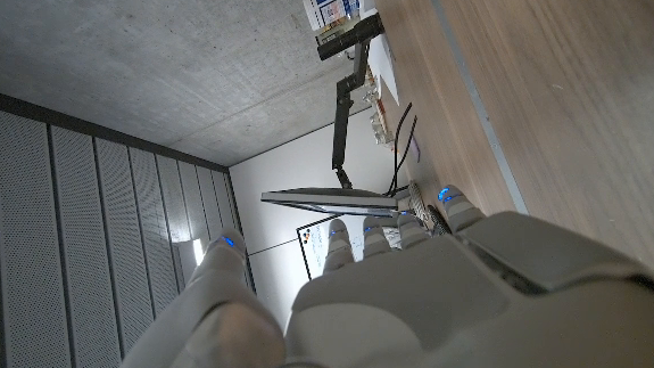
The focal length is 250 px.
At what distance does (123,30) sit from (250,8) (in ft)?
1.690

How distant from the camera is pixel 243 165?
8.457 feet

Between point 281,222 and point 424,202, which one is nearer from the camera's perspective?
point 424,202

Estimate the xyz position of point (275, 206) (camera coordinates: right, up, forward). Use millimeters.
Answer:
(-499, -205, 2445)

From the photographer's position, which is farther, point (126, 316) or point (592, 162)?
point (126, 316)

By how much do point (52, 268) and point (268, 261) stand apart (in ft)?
4.872

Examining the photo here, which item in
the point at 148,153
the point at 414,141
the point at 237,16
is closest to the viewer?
the point at 414,141

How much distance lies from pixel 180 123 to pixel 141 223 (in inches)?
25.23

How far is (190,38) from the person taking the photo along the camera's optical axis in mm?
1155

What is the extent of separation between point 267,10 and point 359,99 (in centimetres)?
129.8

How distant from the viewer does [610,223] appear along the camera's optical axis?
0.158 m

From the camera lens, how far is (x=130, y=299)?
1337mm

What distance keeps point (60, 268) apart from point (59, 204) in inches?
10.95

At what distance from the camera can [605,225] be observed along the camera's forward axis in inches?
6.34

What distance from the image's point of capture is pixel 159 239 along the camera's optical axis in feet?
5.308

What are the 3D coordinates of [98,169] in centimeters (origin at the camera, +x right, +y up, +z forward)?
(-128.2, 7.5, 140.7)

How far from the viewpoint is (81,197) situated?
1279 mm

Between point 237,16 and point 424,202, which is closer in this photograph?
point 424,202

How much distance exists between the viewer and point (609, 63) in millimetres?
130

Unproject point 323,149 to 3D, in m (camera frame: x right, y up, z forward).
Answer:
(-0.034, 0.299, 2.429)

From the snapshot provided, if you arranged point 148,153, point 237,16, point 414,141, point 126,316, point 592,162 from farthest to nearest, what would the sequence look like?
point 148,153 > point 126,316 > point 237,16 > point 414,141 > point 592,162

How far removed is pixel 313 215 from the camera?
2347 mm

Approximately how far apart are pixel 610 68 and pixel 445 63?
21.9cm
